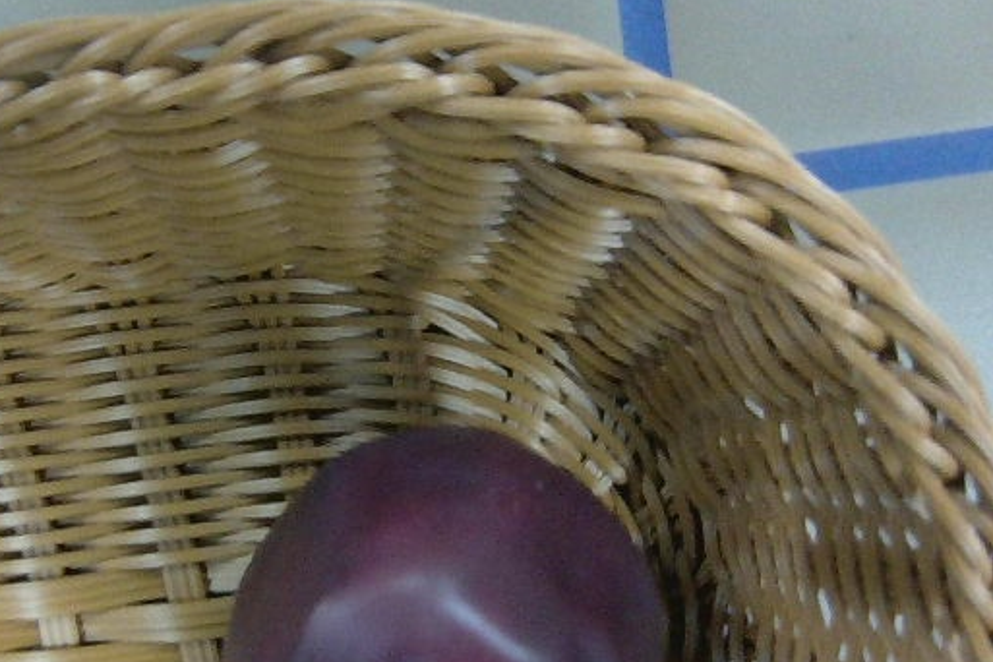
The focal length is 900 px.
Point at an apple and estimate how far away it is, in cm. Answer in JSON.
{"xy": [446, 639], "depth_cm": 14.0}
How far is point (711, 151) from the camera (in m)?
0.140
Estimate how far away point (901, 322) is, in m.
0.143
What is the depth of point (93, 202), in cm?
17.7
